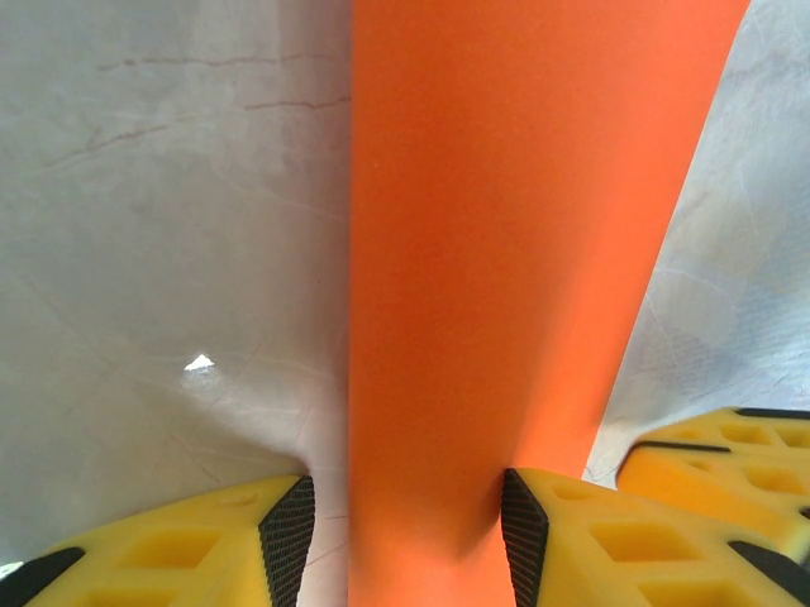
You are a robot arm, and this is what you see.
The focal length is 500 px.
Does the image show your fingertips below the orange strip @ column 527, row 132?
Yes.
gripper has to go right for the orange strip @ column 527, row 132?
Yes.
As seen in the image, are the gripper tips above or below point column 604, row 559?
Above.
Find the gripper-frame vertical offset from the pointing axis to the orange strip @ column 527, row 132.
Up by 0.063 m.
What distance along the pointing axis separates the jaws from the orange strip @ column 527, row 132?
0.009 m.
